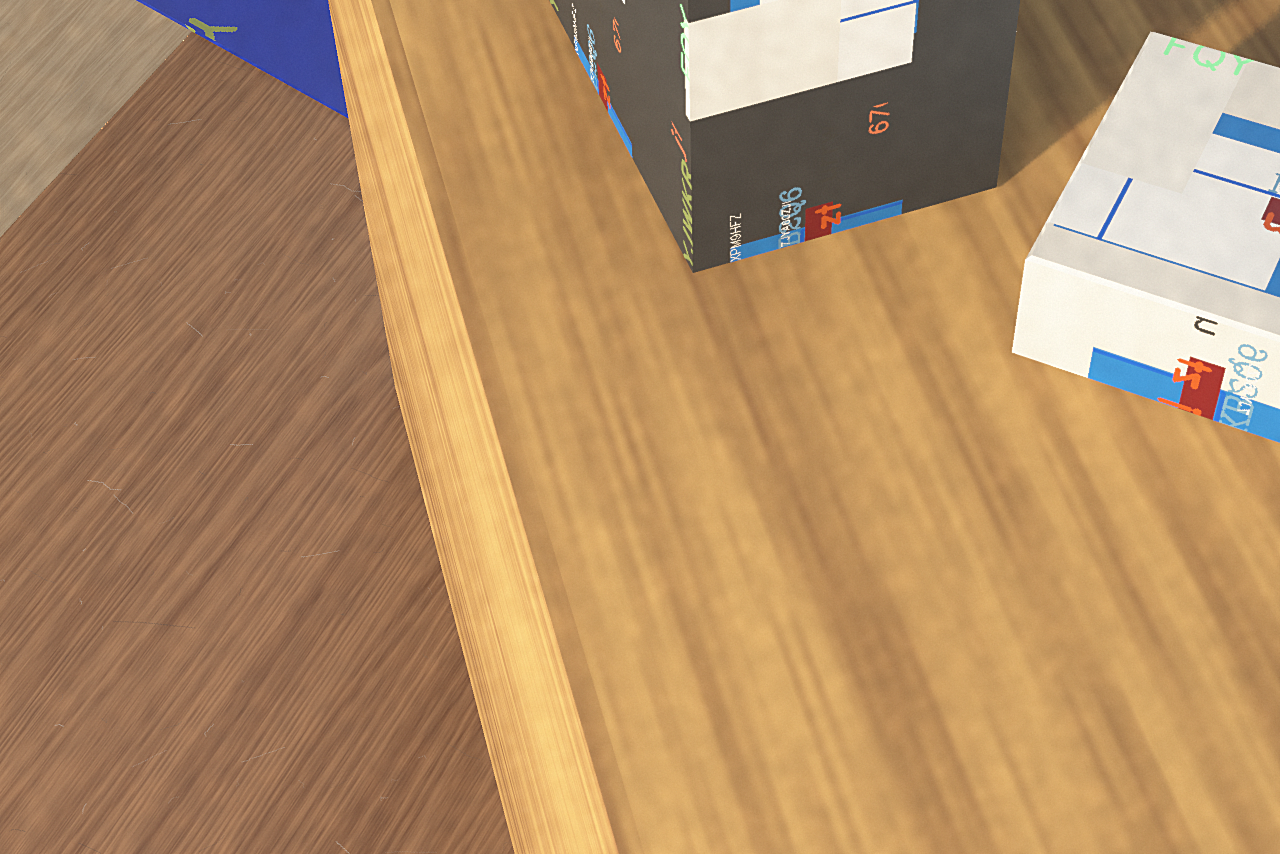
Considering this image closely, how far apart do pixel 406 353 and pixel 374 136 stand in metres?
0.105

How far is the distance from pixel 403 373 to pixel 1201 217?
383 mm

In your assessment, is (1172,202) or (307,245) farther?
(307,245)

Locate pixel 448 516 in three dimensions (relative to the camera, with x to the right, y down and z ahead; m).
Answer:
(-0.057, 0.027, 0.664)

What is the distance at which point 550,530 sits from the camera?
40.6 cm

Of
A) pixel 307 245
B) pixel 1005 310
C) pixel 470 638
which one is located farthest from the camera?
pixel 307 245

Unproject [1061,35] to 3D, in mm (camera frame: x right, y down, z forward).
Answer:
(92, -86, 490)

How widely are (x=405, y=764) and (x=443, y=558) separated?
0.231ft

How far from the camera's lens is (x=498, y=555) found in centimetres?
48.9

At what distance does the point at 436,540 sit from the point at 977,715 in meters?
0.422

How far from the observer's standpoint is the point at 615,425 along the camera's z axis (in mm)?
422

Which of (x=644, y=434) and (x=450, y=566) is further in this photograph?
(x=450, y=566)

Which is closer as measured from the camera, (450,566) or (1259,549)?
(1259,549)

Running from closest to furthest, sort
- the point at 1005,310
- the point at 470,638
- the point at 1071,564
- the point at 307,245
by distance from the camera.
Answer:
the point at 1071,564 < the point at 1005,310 < the point at 470,638 < the point at 307,245

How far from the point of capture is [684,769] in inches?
14.69

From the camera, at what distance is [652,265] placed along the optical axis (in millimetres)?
449

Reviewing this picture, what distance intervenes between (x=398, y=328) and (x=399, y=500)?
10.9 cm

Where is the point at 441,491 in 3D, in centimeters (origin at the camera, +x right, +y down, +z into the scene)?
(-6.0, 1.9, 67.2)

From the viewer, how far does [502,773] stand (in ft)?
2.230

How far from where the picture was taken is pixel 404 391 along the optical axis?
773 mm

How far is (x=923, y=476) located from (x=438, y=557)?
401 millimetres

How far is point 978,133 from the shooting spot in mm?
445

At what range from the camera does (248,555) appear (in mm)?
795
